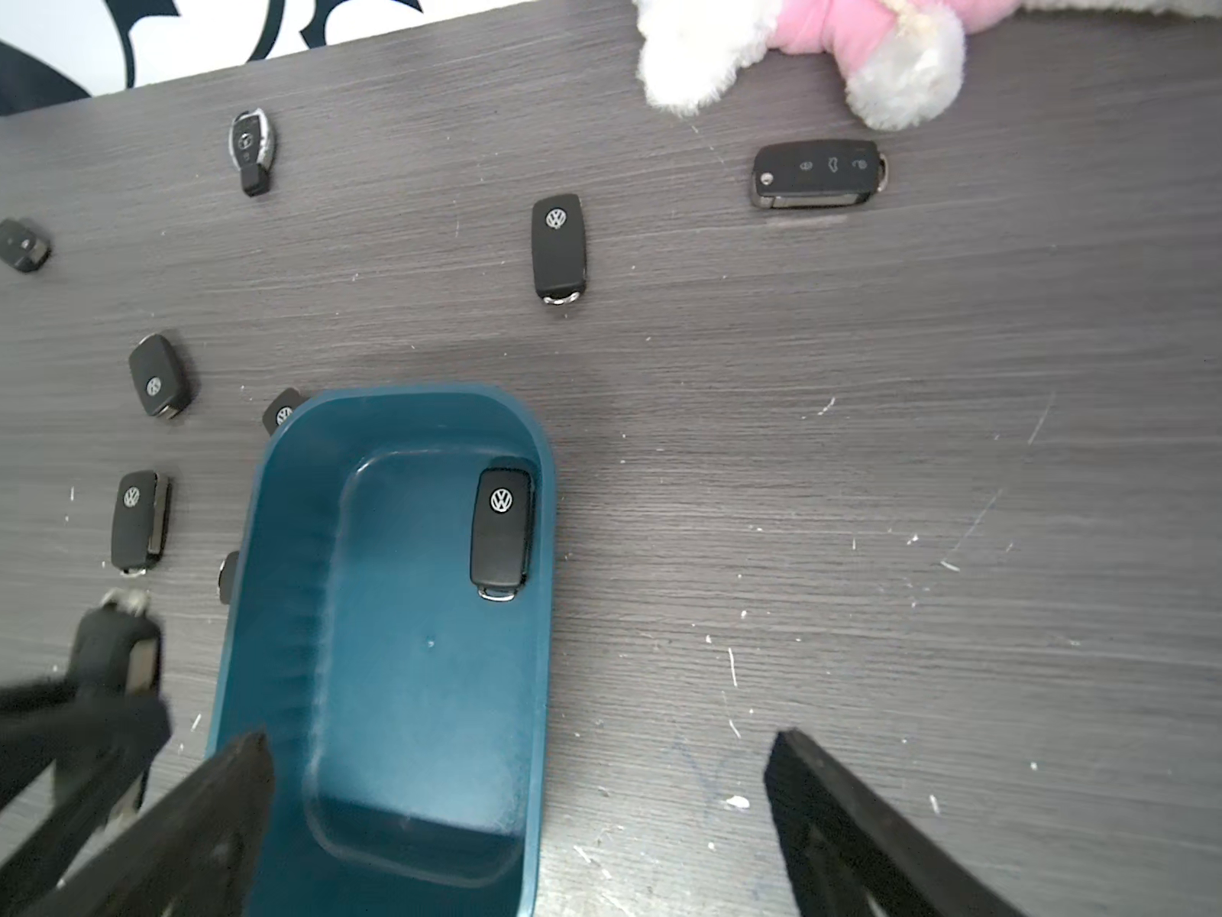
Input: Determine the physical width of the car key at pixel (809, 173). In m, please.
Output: Best guess: 0.036 m.
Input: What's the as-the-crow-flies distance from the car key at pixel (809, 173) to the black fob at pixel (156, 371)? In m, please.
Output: I get 0.468 m.
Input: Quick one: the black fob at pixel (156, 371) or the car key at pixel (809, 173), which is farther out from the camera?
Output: I'd go with the black fob.
